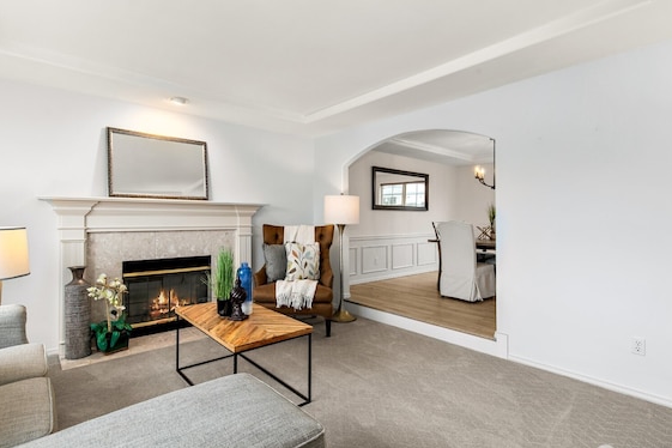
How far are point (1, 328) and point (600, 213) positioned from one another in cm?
377

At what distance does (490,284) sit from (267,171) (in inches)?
132

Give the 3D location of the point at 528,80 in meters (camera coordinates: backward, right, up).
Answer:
(-2.86, 1.54, 1.15)

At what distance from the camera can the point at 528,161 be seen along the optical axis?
2.88 m

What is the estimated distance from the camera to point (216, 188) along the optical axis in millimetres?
3969

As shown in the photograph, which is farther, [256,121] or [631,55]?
[256,121]

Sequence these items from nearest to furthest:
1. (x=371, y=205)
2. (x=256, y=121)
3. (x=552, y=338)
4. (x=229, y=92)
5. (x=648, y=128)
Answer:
(x=648, y=128), (x=552, y=338), (x=229, y=92), (x=256, y=121), (x=371, y=205)

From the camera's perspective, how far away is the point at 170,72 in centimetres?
282

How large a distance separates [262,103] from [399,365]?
284cm

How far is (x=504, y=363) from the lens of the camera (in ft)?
9.55

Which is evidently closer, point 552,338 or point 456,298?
point 552,338

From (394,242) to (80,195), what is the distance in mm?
4681

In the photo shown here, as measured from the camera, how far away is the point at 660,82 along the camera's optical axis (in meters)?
2.31

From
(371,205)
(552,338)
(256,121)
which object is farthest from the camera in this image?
(371,205)

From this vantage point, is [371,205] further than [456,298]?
Yes

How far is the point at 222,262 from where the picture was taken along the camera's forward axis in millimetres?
2483

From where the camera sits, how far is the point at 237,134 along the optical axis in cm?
416

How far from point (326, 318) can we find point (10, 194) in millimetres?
2917

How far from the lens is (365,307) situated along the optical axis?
4204 millimetres

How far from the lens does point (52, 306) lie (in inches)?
115

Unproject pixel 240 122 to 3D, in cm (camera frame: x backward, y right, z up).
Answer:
(-408, -115, 121)

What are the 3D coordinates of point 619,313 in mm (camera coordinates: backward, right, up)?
(-2476, 1922, -603)

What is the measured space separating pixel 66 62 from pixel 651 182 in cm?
418
